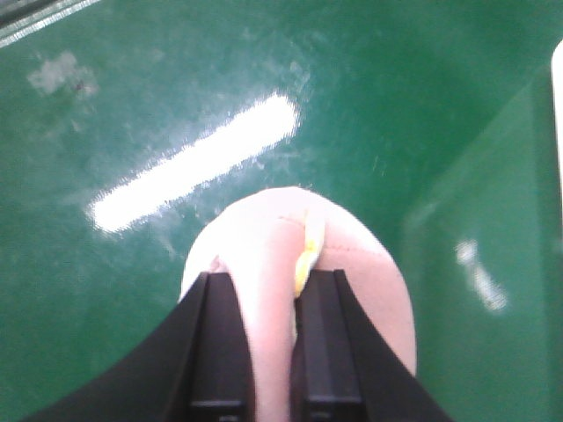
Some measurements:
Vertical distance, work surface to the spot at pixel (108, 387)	0.101 m
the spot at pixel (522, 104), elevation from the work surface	0.000 m
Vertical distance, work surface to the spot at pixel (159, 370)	0.097 m
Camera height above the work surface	0.178 m
